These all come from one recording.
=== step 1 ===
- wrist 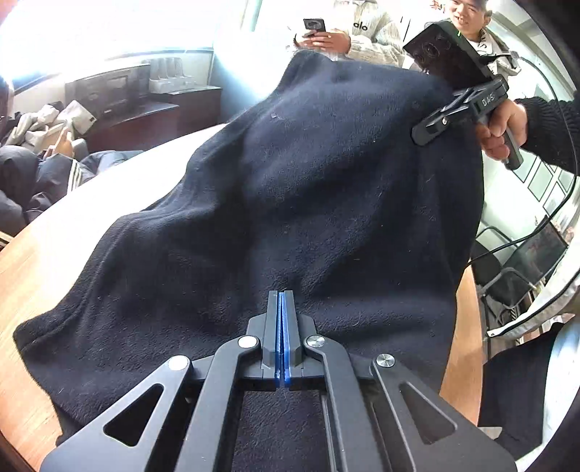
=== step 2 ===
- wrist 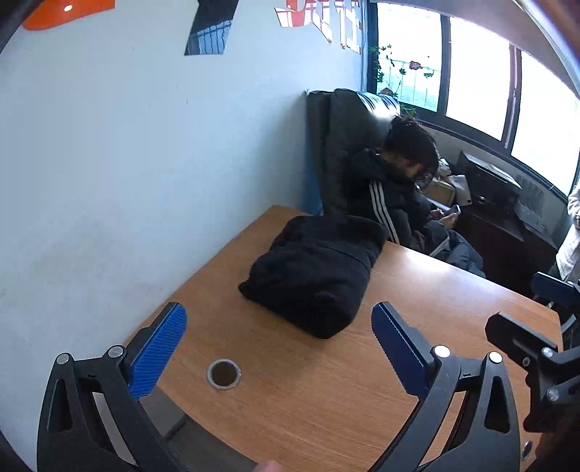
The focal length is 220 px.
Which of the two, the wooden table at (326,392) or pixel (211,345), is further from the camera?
Pixel (211,345).

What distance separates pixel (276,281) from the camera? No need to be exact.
48 centimetres.

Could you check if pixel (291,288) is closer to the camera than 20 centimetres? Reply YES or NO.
NO.

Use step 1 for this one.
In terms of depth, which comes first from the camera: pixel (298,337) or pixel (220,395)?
Pixel (220,395).

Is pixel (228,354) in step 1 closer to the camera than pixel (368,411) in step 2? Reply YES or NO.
YES.

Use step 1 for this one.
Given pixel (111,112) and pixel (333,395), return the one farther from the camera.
Pixel (111,112).

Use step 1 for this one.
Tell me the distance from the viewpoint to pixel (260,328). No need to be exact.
9 centimetres.

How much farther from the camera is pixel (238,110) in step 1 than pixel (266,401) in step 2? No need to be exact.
140 centimetres.

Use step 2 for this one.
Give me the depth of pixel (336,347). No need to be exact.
43 centimetres.

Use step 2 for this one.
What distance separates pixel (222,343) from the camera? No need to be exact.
44 centimetres.

